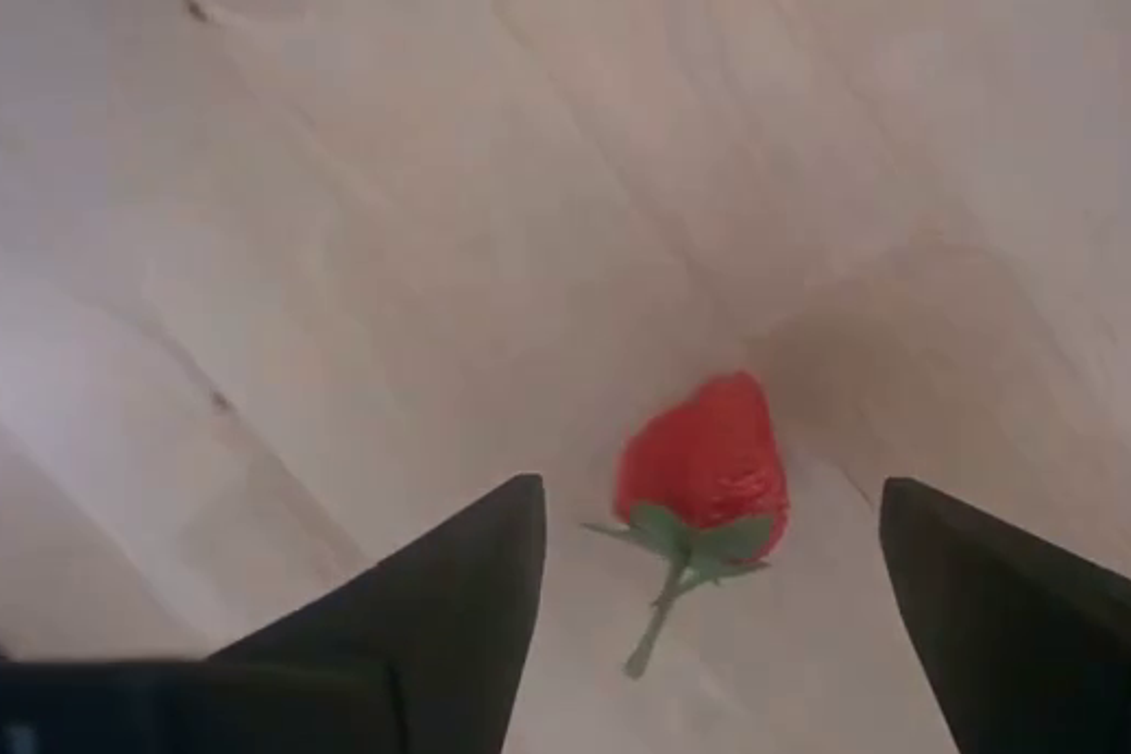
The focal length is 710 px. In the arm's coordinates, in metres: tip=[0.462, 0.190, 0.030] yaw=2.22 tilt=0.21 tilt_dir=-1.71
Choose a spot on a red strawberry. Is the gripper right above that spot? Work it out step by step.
Red strawberry: at (704, 473)
Going straight down, the gripper lands at: (732, 503)
Error right in the image ≈ -0.005 m
Error up in the image ≈ 0.004 m
Image right, in the arm's axes = (cos(yaw), sin(yaw)) = (cos(2.22), sin(2.22)) = (-0.605, 0.797)
Image up, in the arm's axes = (-sin(yaw), cos(yaw)) = (-0.797, -0.605)
Move = error right × image right + error up × image up = -0.005 × (-0.605, 0.797) + 0.004 × (-0.797, -0.605) = (0.000, -0.006) m
New position = tip + move = (0.462, 0.190) + (0.000, -0.006) = (0.462, 0.184) m
Length of the move = √(0.000² + (-0.006)²) = 0.006 m
Lined up (within 0.02 m)? 0.006 < 0.02, so yes
